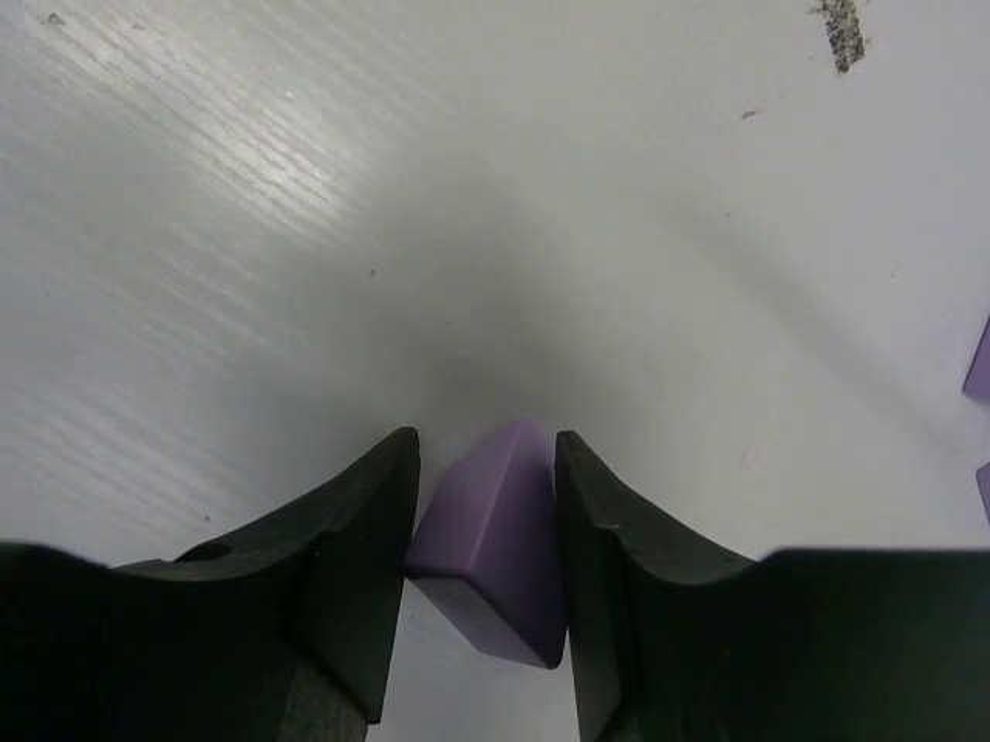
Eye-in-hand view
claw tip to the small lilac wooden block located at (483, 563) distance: 3.5 cm
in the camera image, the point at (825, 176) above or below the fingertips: above
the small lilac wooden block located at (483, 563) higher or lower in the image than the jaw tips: lower
